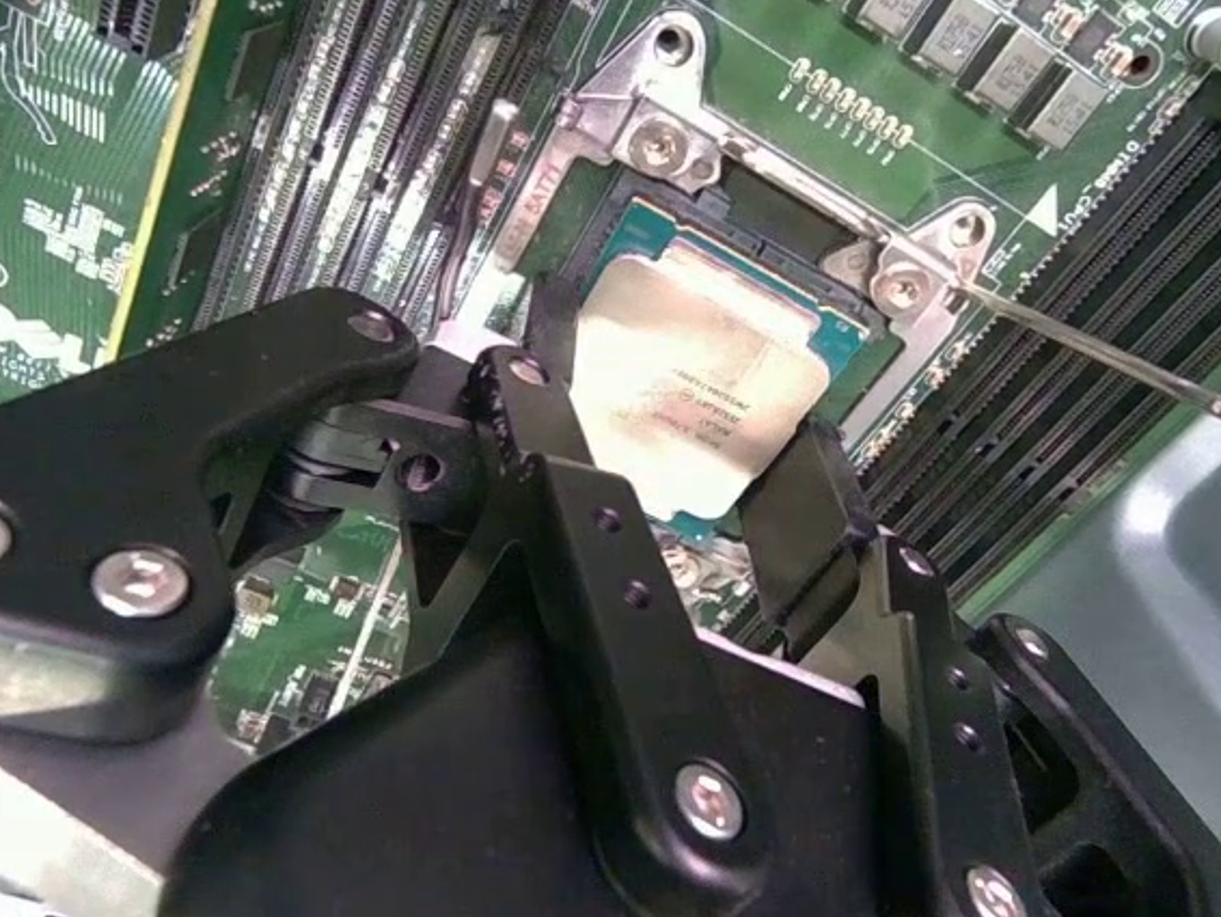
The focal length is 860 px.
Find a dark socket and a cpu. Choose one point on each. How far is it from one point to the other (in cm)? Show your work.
Dark socket: at (745, 236), depth ≈ 13.8 cm
Cpu: at (691, 374), depth ≈ 14.3 cm
Gap in the image plane ≈ 2.4 cm
Depth gap = 14.3 − 13.8 = 0.5 cm
Total distance = √(gap in the image plane² + depth gap²) = √(2.4² + 0.5²) = 2.5 cm
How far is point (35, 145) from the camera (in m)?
0.13
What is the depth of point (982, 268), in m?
0.14
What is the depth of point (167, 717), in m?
0.06
